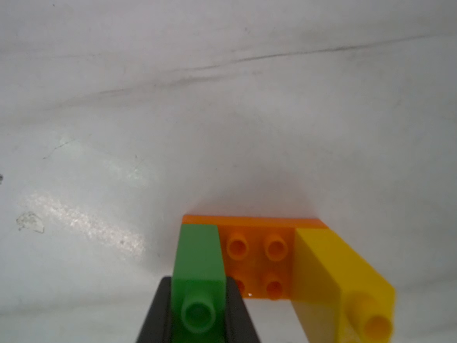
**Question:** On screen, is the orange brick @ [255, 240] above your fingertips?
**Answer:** Yes.

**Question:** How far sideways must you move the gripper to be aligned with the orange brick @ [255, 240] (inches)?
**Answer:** 0.9 in to the right.

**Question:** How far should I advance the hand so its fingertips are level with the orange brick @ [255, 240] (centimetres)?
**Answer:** Approx. 1.6 cm.

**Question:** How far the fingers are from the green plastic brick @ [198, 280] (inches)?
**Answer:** Approx. 1.1 in.

